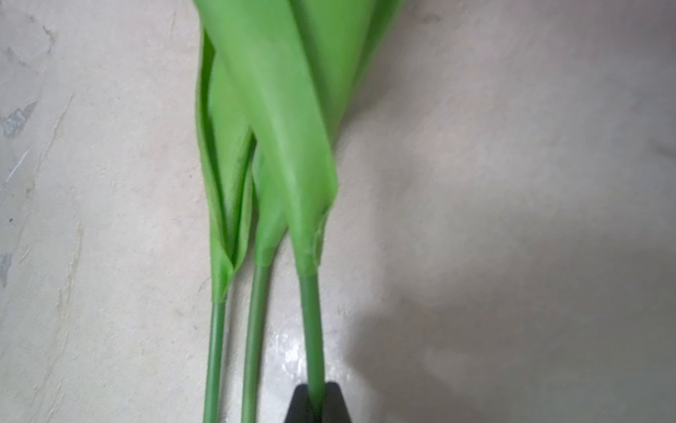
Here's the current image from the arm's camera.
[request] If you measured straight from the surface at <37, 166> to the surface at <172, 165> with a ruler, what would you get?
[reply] About 84 mm.
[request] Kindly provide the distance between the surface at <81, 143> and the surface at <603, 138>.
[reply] About 202 mm.
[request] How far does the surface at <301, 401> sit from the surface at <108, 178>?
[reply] About 128 mm.
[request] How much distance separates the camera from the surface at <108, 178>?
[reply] About 147 mm.
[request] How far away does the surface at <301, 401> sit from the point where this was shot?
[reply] About 84 mm.
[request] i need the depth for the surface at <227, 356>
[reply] About 129 mm.
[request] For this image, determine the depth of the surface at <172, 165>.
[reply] About 138 mm.
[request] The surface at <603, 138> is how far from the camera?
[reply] About 99 mm.
